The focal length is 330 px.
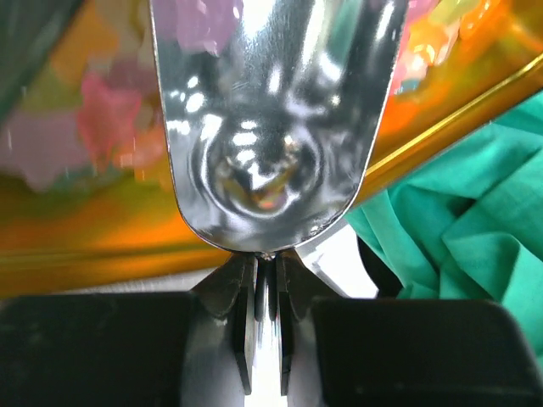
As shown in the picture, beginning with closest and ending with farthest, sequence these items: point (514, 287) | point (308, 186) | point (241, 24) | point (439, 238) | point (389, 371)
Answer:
point (389, 371) < point (241, 24) < point (308, 186) < point (514, 287) < point (439, 238)

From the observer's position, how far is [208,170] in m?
0.09

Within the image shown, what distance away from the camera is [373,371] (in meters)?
0.03

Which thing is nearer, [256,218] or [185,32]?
[185,32]

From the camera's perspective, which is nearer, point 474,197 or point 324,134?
point 324,134

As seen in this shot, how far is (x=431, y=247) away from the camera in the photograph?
0.786 feet

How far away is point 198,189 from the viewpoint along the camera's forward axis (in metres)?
0.10

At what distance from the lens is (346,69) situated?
3.18 inches

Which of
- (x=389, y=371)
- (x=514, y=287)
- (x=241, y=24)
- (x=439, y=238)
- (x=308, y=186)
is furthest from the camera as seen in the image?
(x=439, y=238)

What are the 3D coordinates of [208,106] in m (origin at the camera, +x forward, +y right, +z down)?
(0.084, -0.016, -0.025)

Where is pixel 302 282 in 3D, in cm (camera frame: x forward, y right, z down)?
(8.6, 0.8, 2.1)

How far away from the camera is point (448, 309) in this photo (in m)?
0.03

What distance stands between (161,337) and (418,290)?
21.9 cm

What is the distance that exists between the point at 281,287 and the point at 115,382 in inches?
2.27

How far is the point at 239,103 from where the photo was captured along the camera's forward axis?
0.08 m

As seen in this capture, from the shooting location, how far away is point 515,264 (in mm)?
192

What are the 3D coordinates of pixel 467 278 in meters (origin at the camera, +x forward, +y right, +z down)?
(0.218, 0.129, 0.050)

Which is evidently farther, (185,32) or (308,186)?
(308,186)

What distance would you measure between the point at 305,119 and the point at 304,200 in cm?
2.4

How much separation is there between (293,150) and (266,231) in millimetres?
28

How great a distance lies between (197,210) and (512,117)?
9.92 inches

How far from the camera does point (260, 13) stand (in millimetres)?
73
